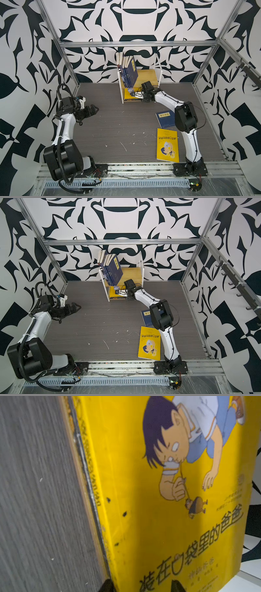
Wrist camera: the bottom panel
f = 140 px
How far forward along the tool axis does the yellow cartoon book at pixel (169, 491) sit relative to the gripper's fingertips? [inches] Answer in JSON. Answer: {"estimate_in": 0.8}
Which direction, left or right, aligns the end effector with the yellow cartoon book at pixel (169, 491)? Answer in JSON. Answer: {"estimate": "right"}
